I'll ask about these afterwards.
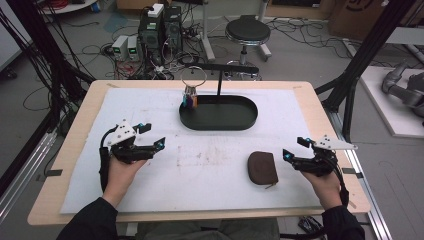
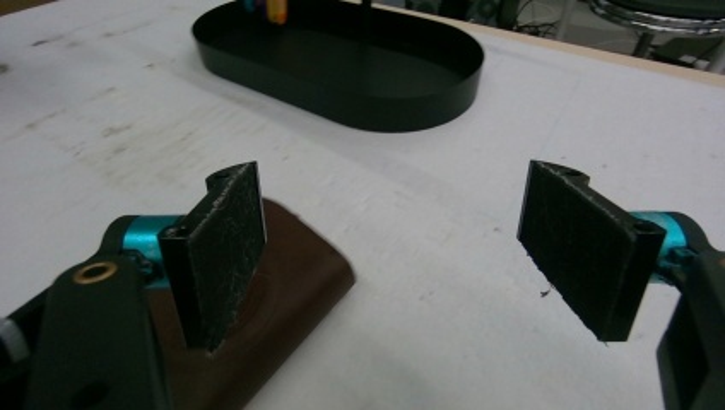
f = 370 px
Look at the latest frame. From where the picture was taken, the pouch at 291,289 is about 16 centimeters away.
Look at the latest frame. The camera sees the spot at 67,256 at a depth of 21 centimeters.
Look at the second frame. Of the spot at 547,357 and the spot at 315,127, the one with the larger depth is the spot at 315,127.
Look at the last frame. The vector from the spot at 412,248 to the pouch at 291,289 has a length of 8 centimeters.
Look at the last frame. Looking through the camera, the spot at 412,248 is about 20 centimeters away.
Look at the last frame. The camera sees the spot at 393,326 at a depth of 17 centimeters.
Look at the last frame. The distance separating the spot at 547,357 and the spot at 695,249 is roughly 10 centimeters.
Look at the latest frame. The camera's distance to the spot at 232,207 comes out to 9 centimeters.
